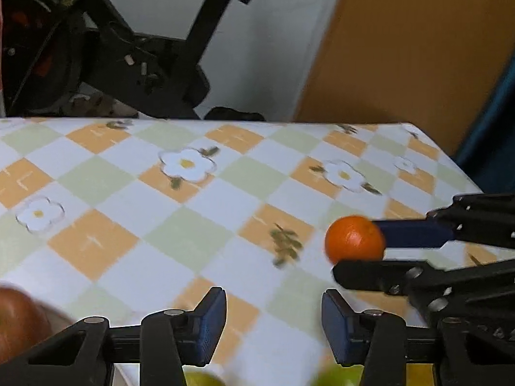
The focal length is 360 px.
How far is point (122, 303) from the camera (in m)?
0.227
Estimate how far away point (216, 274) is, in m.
0.268
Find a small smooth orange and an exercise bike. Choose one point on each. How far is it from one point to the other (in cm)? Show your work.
Small smooth orange: pixel (353, 236), depth ≈ 18.8 cm
Exercise bike: pixel (65, 35), depth ≈ 81.5 cm
Gap in the image plane ≈ 80.6 cm
Depth gap = 81.5 − 18.8 = 62.7 cm
Straight-line distance = √(gap in the image plane² + depth gap²) = √(80.6² + 62.7²) = 102.1 cm
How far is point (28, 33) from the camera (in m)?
0.797
